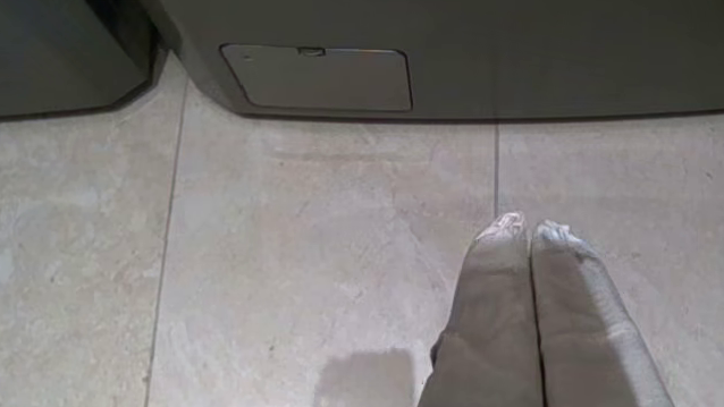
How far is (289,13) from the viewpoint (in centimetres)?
64.0

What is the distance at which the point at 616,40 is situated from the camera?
642 mm

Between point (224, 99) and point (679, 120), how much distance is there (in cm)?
47.8

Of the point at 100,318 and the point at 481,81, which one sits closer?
the point at 481,81

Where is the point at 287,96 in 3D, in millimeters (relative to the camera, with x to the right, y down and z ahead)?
(-71, -105, 779)

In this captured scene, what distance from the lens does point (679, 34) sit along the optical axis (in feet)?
2.058

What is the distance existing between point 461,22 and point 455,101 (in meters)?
0.138

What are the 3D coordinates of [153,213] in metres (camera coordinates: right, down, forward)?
(-0.215, 0.013, 0.824)

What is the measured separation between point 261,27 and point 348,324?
291mm

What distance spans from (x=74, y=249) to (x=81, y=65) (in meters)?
0.187

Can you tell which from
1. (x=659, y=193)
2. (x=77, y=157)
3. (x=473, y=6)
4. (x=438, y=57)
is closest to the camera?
(x=473, y=6)

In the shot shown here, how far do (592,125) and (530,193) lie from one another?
0.102m

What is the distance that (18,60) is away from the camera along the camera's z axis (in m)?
0.759

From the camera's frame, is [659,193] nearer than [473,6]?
No

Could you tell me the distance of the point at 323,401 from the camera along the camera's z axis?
73.4 cm

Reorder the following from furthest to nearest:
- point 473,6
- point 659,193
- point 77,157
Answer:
point 77,157 > point 659,193 > point 473,6

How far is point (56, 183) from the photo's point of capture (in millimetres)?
847

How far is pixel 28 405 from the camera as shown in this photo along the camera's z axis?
2.534 feet

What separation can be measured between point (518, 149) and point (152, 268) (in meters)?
0.400

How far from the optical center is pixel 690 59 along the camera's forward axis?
66.6 centimetres

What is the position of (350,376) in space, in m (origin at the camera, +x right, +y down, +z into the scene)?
(-0.011, 0.172, 0.739)

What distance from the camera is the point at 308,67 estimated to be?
2.364ft

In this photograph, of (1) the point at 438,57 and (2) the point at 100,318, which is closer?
(1) the point at 438,57
